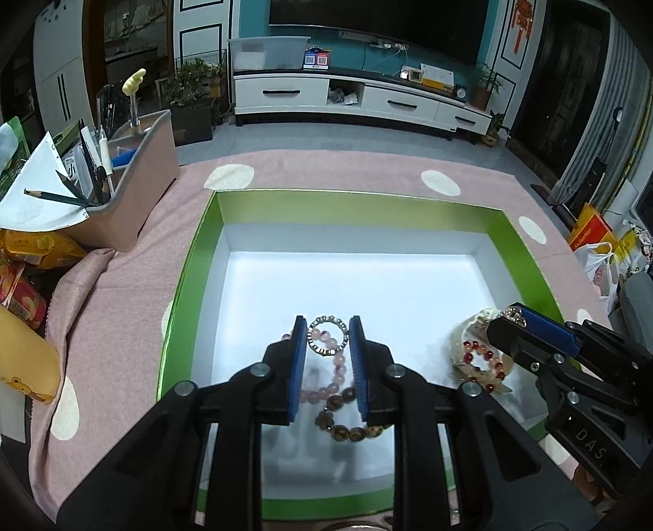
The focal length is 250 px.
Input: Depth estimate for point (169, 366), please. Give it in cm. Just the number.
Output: 9.8
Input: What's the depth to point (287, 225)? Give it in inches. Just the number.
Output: 8.2
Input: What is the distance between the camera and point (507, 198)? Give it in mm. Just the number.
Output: 381
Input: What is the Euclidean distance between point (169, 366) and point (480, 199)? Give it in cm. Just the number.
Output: 44.9
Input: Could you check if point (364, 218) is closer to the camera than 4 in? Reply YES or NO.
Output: NO
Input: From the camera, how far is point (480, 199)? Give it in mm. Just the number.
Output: 355
